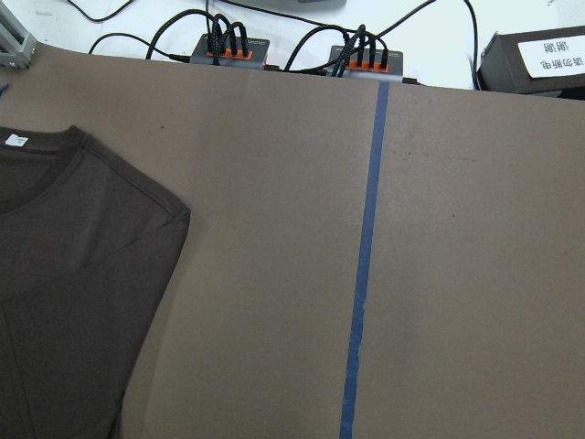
Need depth of the surface at (69, 379) from the camera. Measure in m.
0.356 m
0.2 m — is the surface at (141, 151) closer than that to the camera? Yes or no?
no
quick q: the surface at (364, 242) under 0.3 m from the cam? Yes or no?
no
